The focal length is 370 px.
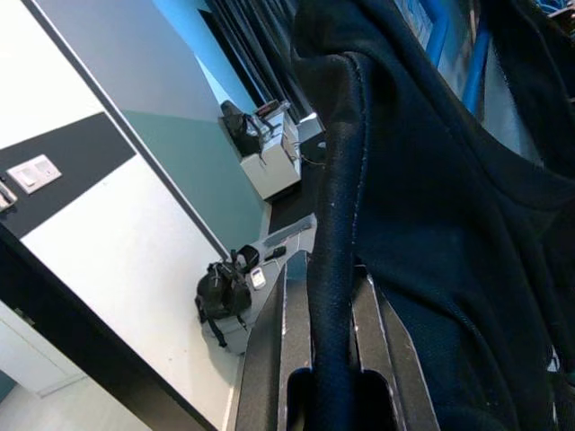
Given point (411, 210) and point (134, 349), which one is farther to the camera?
point (134, 349)

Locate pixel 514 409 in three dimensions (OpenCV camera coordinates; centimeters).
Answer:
(6.2, 5.4, 10.0)

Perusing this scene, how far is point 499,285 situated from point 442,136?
5.2 centimetres

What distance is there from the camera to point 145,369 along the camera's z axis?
1.003 meters

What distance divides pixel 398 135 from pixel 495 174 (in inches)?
1.77

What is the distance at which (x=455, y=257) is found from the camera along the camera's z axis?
0.368 feet

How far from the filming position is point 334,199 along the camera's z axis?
0.262 feet

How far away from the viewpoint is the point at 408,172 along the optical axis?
0.106 metres

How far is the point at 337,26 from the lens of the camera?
10.0 cm

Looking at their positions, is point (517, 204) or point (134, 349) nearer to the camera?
point (517, 204)

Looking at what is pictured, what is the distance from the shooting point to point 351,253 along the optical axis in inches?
3.06

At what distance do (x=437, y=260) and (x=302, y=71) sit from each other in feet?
0.228

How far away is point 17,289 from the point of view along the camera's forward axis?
2.892 feet

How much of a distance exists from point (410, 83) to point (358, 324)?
66 millimetres

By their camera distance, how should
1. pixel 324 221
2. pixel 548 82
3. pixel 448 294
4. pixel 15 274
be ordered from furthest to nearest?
pixel 15 274
pixel 548 82
pixel 448 294
pixel 324 221

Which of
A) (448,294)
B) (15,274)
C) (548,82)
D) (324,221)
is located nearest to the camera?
(324,221)

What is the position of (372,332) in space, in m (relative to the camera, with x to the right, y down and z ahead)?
(0.016, 0.022, 0.068)

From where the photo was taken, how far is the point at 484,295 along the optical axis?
0.371 ft

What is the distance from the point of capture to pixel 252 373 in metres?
0.065

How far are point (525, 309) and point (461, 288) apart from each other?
0.027 meters

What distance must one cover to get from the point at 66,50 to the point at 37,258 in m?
0.866

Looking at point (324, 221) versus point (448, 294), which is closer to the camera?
point (324, 221)

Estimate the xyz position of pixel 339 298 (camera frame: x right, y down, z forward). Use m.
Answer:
(0.010, 0.017, 0.073)
